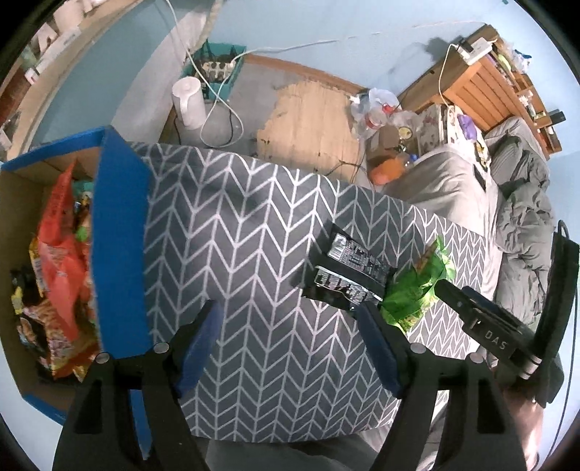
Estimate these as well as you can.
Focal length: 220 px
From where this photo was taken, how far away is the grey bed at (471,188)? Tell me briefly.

68.0 cm, roughly.

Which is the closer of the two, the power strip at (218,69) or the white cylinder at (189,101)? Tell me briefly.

Looks like the white cylinder.

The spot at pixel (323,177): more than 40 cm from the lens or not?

No

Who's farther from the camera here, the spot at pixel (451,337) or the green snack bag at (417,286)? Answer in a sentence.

It would be the spot at pixel (451,337).

